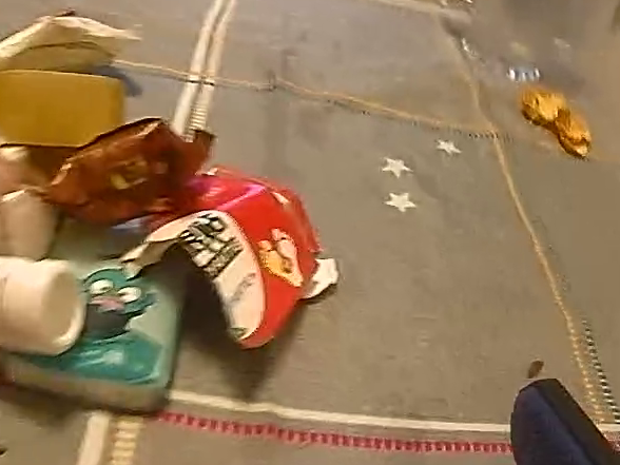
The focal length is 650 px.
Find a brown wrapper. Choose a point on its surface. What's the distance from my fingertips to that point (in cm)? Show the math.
Where the fingertips would meet: pixel (254, 373), depth ≈ 12.9 cm
Brown wrapper: pixel (129, 174), depth ≈ 23.6 cm
Ahead = object depth − fingertip depth = 23.6 − 12.9 = 10.7 cm
Right of the fingertips ≈ -4.5 cm
Down from the fingertips ≈ -4.4 cm
Distance = √(ahead² + right² + down²) = √(10.7² + (-4.5)² + (-4.4)²) = 12.4 cm
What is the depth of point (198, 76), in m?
0.41
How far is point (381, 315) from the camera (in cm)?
27.4
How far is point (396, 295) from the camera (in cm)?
28.5
